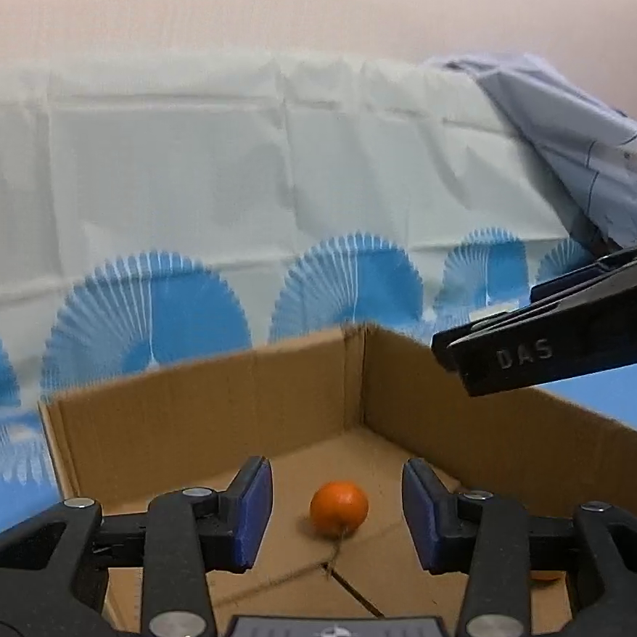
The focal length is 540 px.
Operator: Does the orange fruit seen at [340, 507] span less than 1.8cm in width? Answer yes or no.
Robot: no
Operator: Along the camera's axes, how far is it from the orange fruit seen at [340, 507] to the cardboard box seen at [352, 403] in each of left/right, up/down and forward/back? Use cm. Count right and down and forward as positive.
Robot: [1.2, -5.3, 14.7]
